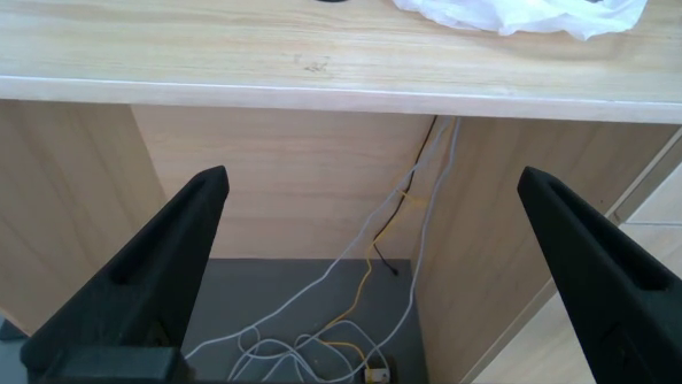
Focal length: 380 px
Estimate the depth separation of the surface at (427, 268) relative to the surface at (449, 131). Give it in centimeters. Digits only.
18.3
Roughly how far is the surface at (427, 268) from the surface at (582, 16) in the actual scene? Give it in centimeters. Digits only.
75.5
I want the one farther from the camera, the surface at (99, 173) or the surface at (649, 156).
surface at (99, 173)
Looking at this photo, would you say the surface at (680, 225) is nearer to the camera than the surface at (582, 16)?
No.
